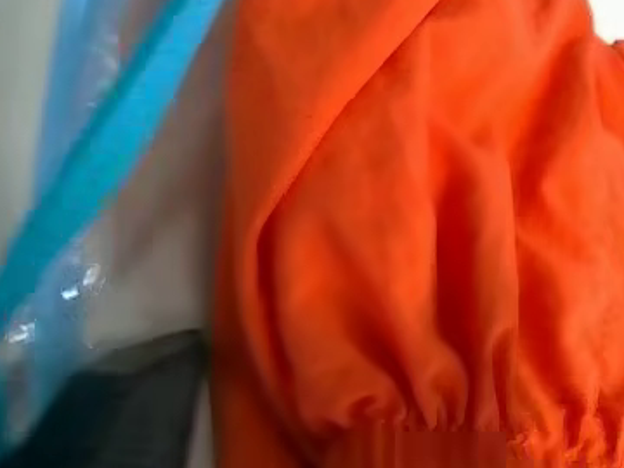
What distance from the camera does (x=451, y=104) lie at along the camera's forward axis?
0.109 m

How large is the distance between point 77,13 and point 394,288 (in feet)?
0.208

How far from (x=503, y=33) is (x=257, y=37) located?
0.044m

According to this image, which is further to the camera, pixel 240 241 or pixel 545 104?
pixel 545 104

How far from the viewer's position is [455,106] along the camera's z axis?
0.359 feet

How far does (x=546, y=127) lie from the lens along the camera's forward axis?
0.122m

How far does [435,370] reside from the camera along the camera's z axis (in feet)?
0.306

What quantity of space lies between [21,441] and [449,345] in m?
0.056

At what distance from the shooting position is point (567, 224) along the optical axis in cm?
11.4

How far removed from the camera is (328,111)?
9.7cm

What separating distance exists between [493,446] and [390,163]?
4.3cm

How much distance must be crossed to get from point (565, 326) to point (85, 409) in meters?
0.071

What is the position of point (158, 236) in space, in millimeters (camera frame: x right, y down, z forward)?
(-22, 1, 104)

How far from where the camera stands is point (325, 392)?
0.091m

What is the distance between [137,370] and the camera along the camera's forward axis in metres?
0.081

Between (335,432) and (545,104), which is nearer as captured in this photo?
(335,432)

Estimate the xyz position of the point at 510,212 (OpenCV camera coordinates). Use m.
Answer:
(0.032, -0.003, 0.107)

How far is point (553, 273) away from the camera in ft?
0.356

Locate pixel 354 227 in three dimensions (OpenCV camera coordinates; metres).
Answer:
(0.006, -0.001, 0.095)

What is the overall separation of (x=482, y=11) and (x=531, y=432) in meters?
0.068

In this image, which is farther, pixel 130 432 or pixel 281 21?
pixel 281 21
